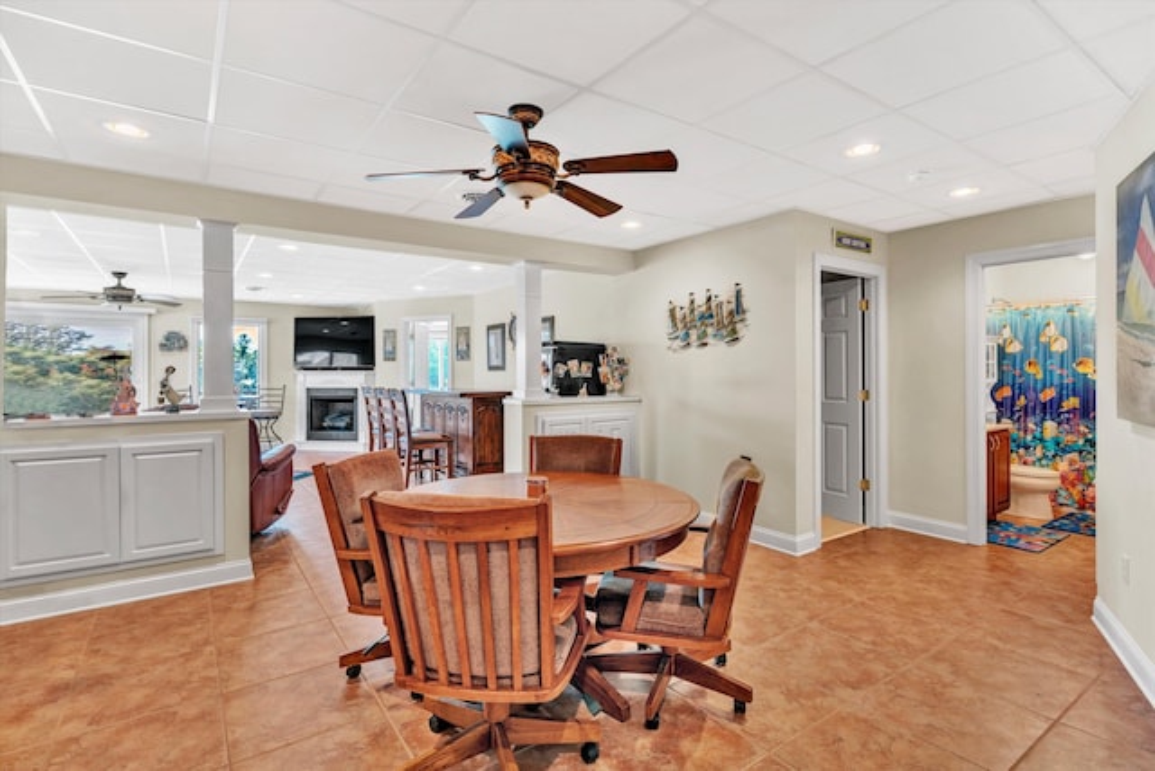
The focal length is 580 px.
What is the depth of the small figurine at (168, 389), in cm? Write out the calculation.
Edge pixels: (172, 365), (169, 411)
Real size ≈ 31.9 cm
Size in the image = √((172 - 169)² + (411 - 365)²) = 46 px
Distance = focal length · real size / size in the image = 580 · 31.9 / 46 = 402.2 cm
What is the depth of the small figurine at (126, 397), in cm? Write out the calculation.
Edge pixels: (125, 374), (125, 415)
Real size ≈ 24.1 cm
Size in the image = 415 - 374 = 41 px
Distance = focal length · real size / size in the image = 580 · 24.1 / 41 = 340.9 cm
